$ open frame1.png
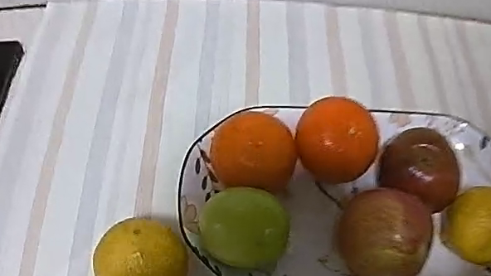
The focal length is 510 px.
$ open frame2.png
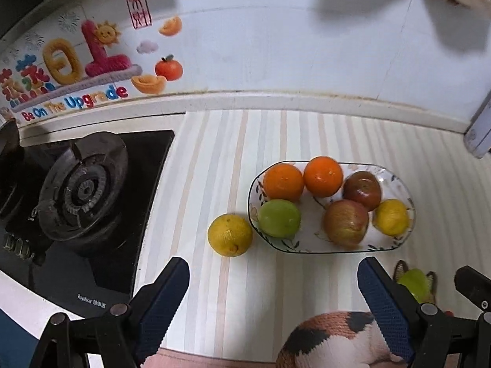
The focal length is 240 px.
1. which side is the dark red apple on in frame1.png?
right
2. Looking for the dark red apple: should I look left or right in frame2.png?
right
